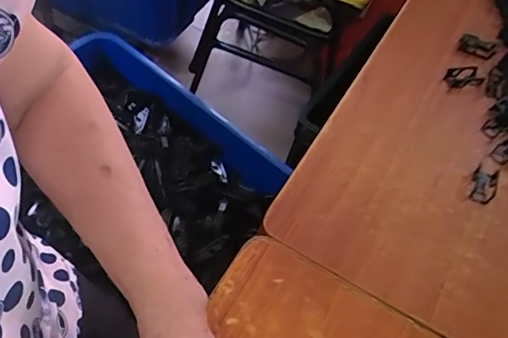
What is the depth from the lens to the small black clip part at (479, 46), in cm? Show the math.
Opposite edges: (458, 40), (496, 52)
Physical size parallel to the image plane ≈ 4.8 cm
Size in the image = sqrt((496 - 458)^2 + (52 - 40)^2) = 40 px
Focal length ≈ 470 px
Depth = focal length * physical size / size in the image = 470 * 4.8 / 40 = 56.4 cm
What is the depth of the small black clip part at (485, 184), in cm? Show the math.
Opposite edges: (481, 163), (474, 201)
Physical size parallel to the image plane ≈ 3.8 cm
Size in the image = sqrt((481 - 474)^2 + (201 - 163)^2) = 39 px
Depth = focal length * physical size / size in the image = 470 * 3.8 / 39 = 45.8 cm
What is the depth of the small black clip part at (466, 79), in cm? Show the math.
Opposite edges: (444, 81), (484, 77)
Physical size parallel to the image plane ≈ 4.6 cm
Size in the image = sqrt((484 - 444)^2 + (81 - 77)^2) = 40 px
Depth = focal length * physical size / size in the image = 470 * 4.6 / 40 = 54.0 cm
